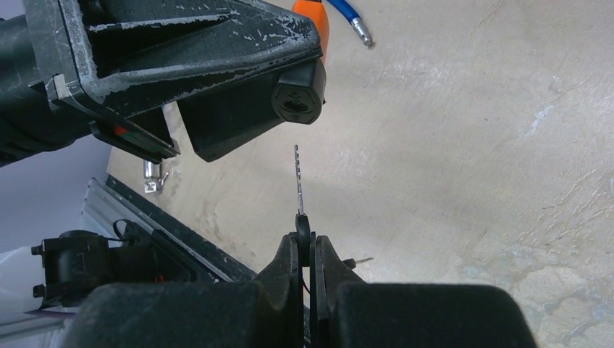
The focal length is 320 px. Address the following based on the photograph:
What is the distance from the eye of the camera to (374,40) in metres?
0.32

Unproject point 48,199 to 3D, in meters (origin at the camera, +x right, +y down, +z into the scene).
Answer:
(-0.515, 0.041, 0.604)

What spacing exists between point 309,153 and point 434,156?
0.13 meters

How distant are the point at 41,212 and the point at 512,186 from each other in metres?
0.77

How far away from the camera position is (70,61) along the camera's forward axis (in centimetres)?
10.0

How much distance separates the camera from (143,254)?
45.8cm

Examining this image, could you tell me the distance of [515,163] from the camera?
24.0cm

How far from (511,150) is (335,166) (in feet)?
0.52

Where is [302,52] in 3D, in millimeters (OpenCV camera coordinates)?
(-4, -48, 120)

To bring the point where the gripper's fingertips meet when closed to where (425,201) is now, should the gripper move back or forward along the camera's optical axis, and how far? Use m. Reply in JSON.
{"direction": "forward", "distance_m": 0.127}

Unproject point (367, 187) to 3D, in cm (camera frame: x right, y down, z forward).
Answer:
(5.3, 0.9, 30.7)

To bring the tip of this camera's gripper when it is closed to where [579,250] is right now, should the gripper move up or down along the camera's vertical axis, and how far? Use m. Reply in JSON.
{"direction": "down", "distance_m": 0.023}

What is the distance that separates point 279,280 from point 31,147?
0.14 metres

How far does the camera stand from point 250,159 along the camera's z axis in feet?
1.31

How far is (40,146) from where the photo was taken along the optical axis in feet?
0.49

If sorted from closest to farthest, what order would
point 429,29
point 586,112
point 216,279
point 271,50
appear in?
point 271,50 → point 586,112 → point 429,29 → point 216,279

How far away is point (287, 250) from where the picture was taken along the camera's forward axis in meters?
0.12

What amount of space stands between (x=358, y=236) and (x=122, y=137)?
0.23 metres

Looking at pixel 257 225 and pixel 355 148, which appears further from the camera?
pixel 257 225

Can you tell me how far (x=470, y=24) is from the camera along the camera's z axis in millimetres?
268

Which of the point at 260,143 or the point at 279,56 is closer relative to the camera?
the point at 279,56

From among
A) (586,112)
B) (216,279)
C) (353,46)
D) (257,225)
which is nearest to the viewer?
(586,112)

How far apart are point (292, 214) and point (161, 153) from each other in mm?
210

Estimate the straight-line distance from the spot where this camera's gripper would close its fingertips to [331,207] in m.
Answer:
0.18

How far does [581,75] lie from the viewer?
0.22 meters

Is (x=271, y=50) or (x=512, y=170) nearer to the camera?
(x=271, y=50)

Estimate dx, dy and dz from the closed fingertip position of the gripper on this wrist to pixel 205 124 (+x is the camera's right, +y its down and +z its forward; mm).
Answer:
(-57, -56, 24)
